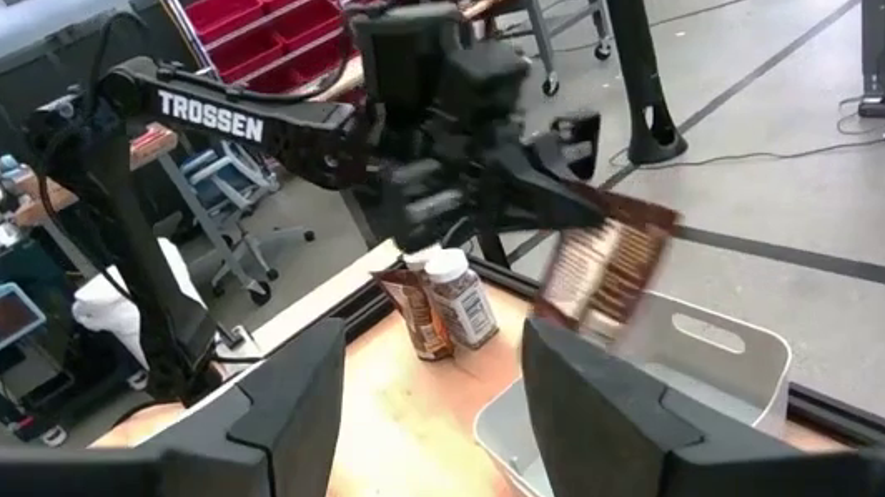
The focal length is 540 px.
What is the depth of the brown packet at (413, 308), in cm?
62.0
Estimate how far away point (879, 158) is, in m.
1.788
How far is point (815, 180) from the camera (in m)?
1.827
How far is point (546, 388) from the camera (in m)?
0.091
